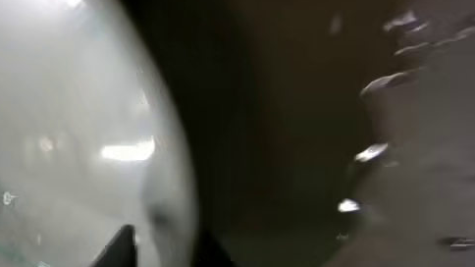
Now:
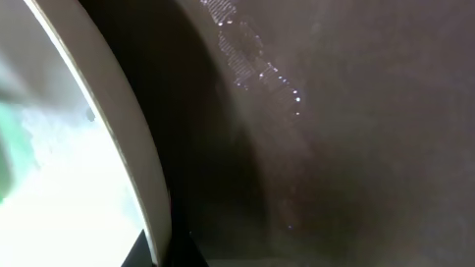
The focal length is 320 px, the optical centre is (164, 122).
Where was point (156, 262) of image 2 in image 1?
on the gripper
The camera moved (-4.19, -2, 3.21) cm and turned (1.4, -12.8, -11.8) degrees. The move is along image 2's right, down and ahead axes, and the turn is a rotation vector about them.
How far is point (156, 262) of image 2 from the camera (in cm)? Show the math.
Match in image 1: it moves with the camera, so can't triangulate
Estimated depth ≈ 7.0 cm
